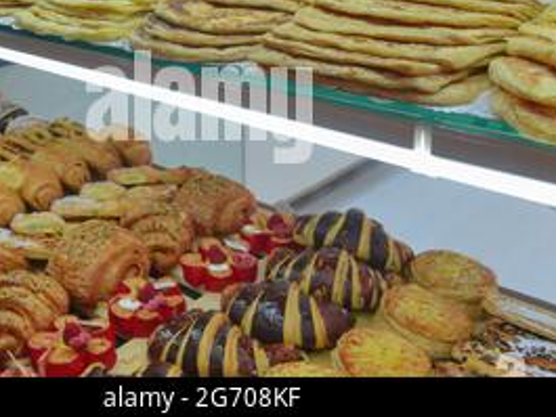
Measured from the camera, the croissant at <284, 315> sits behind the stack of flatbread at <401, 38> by 22.5 centimetres.
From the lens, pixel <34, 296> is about 127.5 centimetres away.
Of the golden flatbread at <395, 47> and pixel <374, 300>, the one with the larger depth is pixel <374, 300>.
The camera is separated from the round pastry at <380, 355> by 113.4 centimetres.
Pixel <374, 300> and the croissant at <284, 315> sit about 10.0 centimetres from each other.
